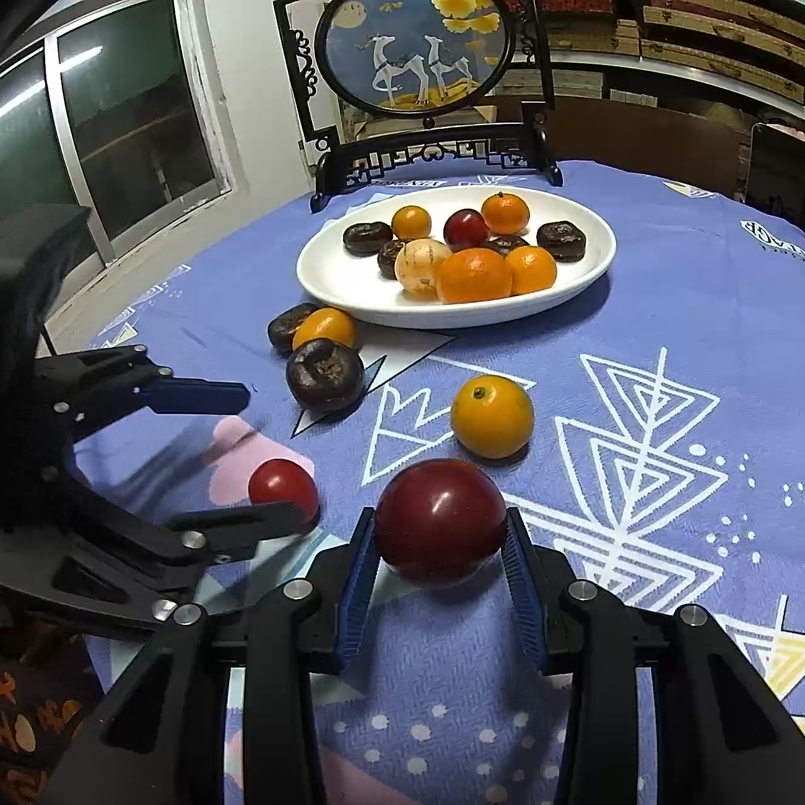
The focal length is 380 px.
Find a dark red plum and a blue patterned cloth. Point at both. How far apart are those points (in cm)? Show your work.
Dark red plum: pixel (441, 522), depth ≈ 9.7 cm
Blue patterned cloth: pixel (717, 346), depth ≈ 19.9 cm
Difference in the image plane ≈ 19.7 cm
Depth difference = 19.9 − 9.7 = 10.2 cm
Total distance = √(difference in the image plane² + depth difference²) = √(19.7² + 10.2²) = 22.2 cm
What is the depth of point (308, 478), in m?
0.154
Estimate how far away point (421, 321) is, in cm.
20.9
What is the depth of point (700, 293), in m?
0.241
